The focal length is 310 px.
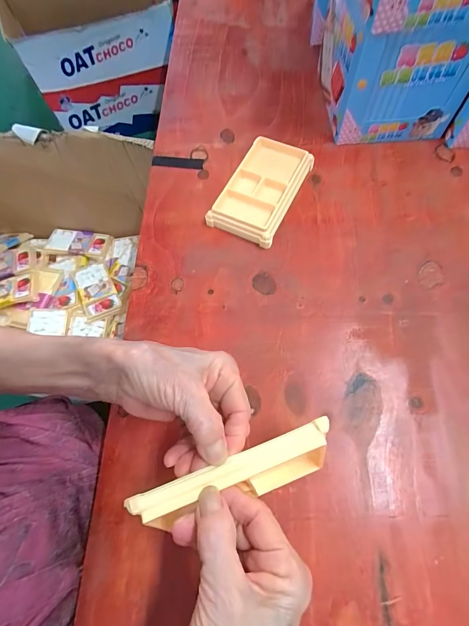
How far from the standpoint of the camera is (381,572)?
0.788 feet

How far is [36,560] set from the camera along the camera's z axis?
263mm

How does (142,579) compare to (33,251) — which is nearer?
(142,579)

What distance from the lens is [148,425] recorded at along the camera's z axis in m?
0.29

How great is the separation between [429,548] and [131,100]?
165.0cm

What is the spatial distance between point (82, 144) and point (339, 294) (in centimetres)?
53.2

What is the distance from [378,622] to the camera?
0.750 ft

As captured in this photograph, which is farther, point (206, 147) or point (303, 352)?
point (206, 147)

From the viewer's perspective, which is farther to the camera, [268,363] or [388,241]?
[388,241]

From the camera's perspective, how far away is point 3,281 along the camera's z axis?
2.283 feet

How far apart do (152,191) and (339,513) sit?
15.62 inches

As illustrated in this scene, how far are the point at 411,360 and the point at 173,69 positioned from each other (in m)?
0.55

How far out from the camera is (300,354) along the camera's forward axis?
31.1cm

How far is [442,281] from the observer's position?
0.32 meters

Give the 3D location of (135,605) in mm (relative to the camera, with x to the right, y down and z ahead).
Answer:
(-73, 218, 247)

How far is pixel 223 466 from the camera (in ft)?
0.67

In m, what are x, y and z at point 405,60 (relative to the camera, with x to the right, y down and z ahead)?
(0.181, -0.266, 0.307)

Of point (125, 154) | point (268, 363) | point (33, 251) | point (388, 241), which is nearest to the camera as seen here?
point (268, 363)

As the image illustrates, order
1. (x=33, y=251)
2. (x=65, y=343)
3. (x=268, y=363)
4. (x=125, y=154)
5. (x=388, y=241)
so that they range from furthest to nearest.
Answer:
(x=33, y=251) → (x=125, y=154) → (x=388, y=241) → (x=268, y=363) → (x=65, y=343)

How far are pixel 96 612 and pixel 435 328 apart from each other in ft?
1.24

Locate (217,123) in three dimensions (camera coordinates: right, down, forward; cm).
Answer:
(-2.4, -27.4, 44.3)

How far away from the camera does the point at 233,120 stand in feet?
1.46

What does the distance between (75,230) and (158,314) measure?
577 millimetres
